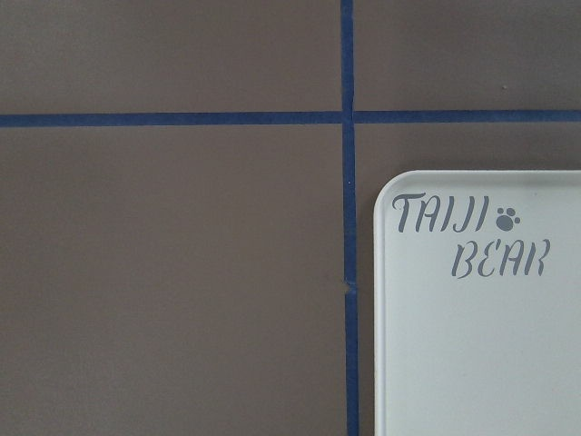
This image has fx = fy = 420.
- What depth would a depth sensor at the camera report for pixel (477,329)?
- 34.3 cm.
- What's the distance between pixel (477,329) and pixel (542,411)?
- 8.7 cm.
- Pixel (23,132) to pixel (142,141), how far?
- 9.4 cm.
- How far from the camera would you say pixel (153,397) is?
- 33.9 cm.
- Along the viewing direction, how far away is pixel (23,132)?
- 33.3 cm.
